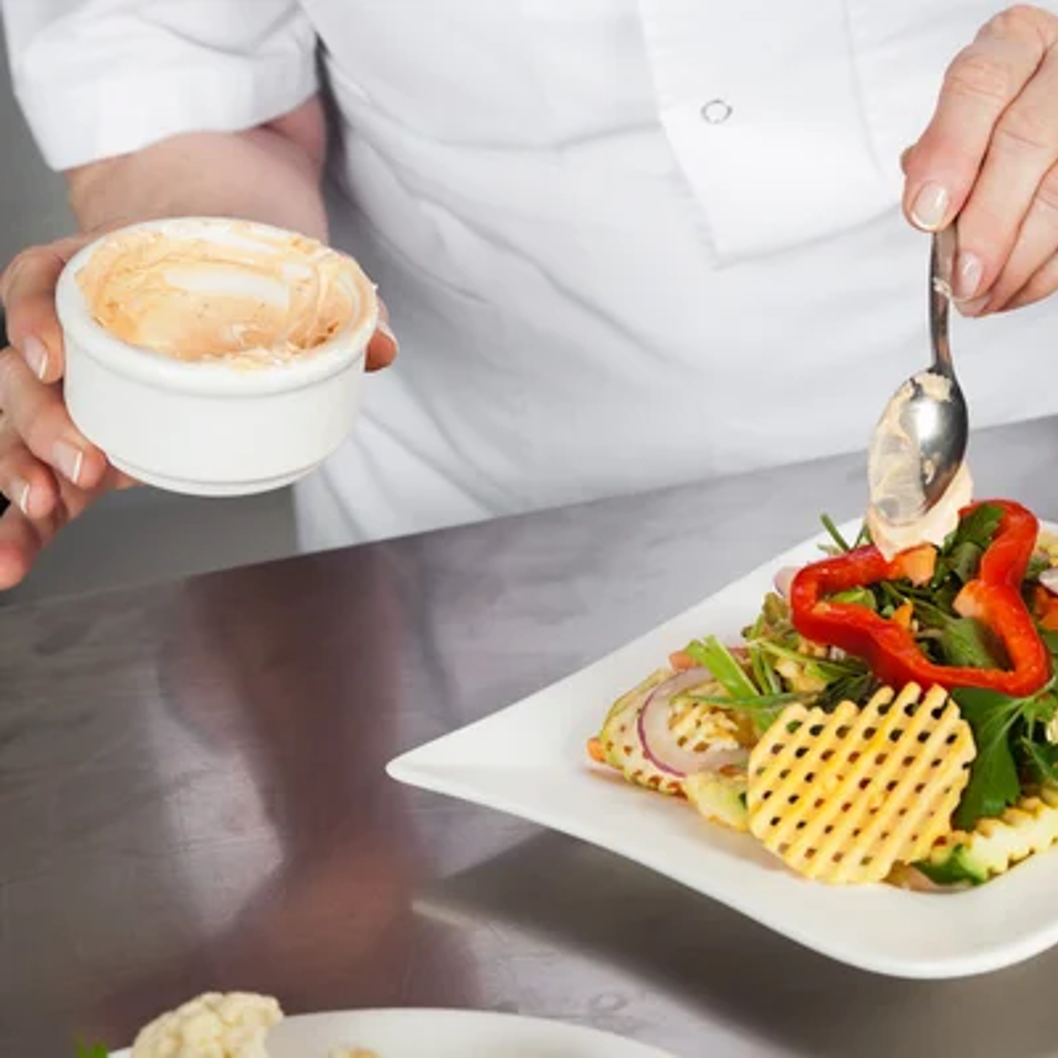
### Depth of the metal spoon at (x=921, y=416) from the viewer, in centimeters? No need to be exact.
107 cm

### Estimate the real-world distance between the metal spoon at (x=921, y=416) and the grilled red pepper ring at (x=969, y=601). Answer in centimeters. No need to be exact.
6 cm

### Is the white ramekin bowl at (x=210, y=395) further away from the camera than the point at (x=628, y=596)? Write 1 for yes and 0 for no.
0

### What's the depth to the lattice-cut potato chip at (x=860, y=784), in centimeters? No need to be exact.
99 cm

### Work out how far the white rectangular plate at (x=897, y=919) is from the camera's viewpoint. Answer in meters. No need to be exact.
0.95 m

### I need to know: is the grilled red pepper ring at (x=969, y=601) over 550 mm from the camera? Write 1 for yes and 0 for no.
1

